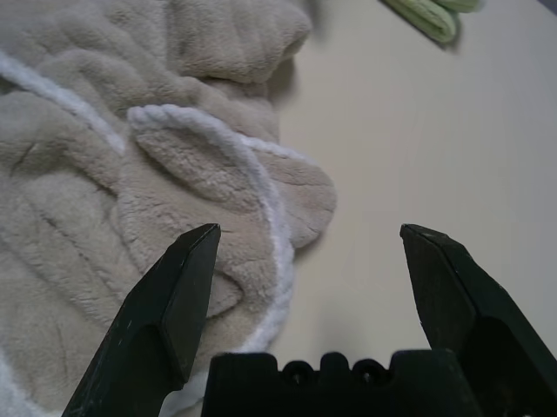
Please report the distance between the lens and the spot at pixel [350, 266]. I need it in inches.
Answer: 8.9in
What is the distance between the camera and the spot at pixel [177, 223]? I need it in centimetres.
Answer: 18.5cm
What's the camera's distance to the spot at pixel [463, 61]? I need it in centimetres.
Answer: 41.5cm
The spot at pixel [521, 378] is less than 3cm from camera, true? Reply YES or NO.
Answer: NO
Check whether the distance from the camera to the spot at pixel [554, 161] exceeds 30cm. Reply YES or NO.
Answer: YES
